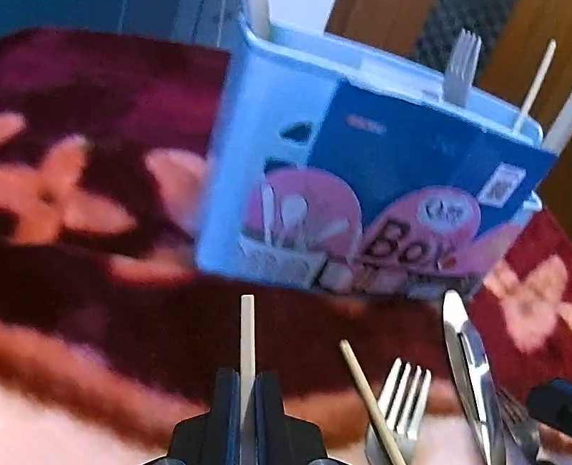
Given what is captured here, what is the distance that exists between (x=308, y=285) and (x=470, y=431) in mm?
112

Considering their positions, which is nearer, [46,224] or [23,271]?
[23,271]

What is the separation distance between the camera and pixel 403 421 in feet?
0.59

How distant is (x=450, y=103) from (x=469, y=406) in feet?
0.53

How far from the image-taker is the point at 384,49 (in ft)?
4.58

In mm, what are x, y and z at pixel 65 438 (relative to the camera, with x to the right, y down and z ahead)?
(-78, 73, 130)

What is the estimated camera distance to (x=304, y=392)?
0.18 meters

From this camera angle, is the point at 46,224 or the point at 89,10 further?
the point at 89,10

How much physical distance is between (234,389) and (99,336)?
0.09 metres

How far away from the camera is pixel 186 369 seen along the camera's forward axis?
0.552 ft

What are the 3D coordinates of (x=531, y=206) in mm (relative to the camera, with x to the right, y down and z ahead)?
(143, -17, 229)

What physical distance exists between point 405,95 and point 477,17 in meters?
1.40

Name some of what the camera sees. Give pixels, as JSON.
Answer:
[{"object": "pale chopstick", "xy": [247, 330]}]

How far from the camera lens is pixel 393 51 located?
1.39 meters

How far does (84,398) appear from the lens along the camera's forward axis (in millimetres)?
144

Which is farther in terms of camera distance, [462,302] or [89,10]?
[89,10]

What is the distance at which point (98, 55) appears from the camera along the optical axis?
0.37 metres

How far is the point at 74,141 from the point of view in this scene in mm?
259
